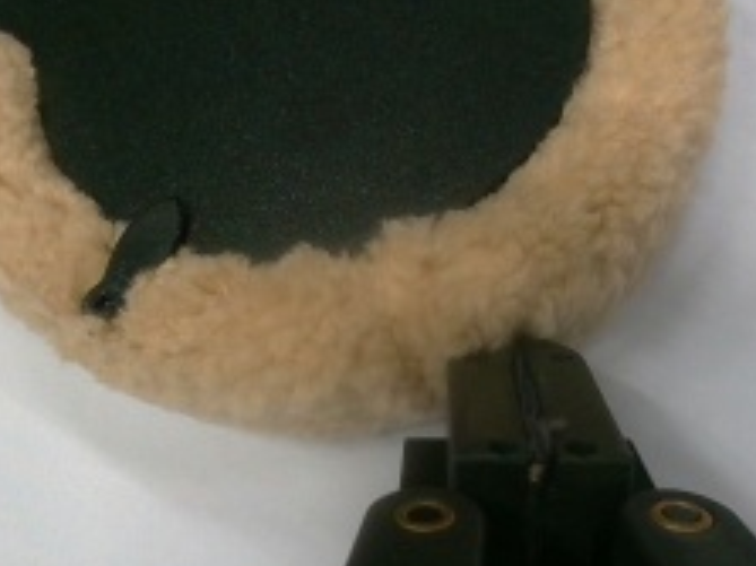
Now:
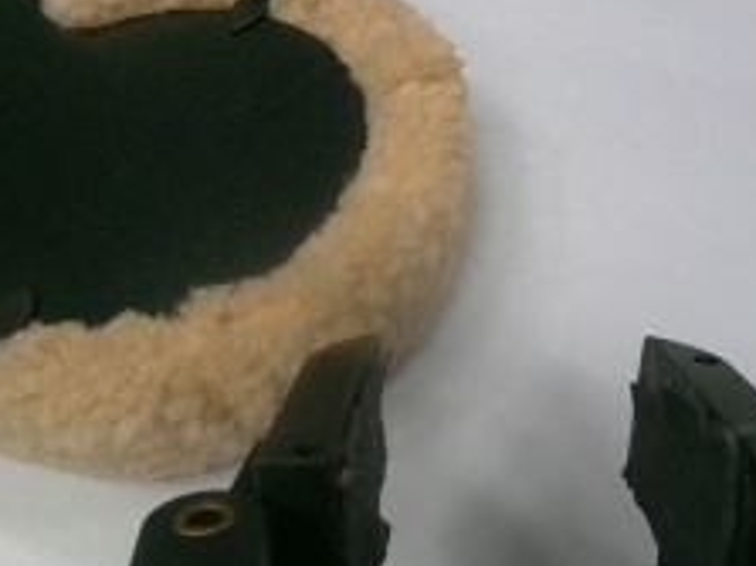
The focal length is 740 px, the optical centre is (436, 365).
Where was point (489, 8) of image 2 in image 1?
out of view
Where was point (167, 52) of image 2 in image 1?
out of view
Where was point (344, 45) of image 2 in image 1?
out of view
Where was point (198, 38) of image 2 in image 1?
out of view
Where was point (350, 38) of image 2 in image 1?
out of view
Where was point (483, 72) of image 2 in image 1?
out of view
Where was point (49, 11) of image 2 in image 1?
out of view
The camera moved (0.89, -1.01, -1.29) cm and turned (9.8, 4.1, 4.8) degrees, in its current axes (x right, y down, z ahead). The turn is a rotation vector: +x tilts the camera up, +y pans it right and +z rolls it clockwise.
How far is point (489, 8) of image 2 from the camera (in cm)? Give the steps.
In image 1: out of view, so can't triangulate
Estimated depth ≈ 20.8 cm
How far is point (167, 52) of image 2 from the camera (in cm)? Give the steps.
In image 1: out of view, so can't triangulate
Estimated depth ≈ 16.3 cm
